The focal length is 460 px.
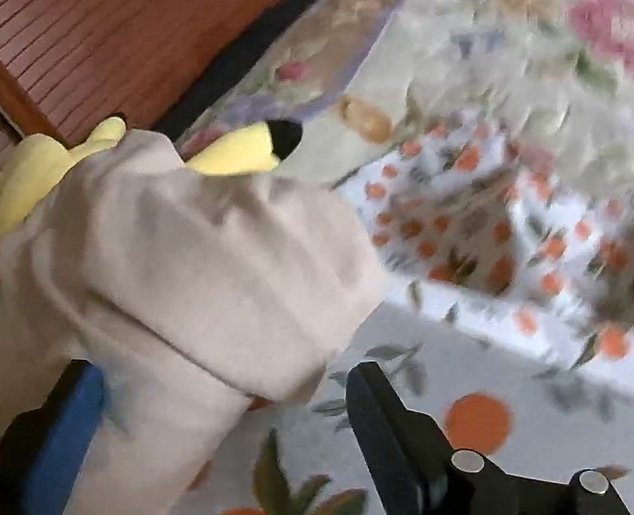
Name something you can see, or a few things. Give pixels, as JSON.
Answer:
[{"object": "beige garment", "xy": [168, 296]}, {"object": "orange-print bedsheet", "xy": [577, 428]}]

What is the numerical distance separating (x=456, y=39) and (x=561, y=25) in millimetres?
221

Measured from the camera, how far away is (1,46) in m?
0.405

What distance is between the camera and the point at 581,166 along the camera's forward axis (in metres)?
0.506

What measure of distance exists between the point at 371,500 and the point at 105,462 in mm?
93

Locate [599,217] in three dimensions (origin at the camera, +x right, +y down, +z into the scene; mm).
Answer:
(327, -42, 457)

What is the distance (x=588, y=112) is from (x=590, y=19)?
294 millimetres

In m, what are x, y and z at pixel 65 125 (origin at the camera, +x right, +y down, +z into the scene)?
(-0.316, -0.172, 0.514)

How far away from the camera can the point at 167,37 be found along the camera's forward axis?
0.600m

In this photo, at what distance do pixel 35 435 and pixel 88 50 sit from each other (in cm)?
57.5

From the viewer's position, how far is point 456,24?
2.318ft

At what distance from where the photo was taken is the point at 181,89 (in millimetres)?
653

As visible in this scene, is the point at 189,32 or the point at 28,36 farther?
the point at 189,32

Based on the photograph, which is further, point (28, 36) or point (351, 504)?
point (28, 36)

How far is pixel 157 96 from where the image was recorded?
620 millimetres

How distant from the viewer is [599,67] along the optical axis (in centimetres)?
59.9

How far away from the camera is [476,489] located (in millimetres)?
74

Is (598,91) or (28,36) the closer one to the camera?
(28,36)
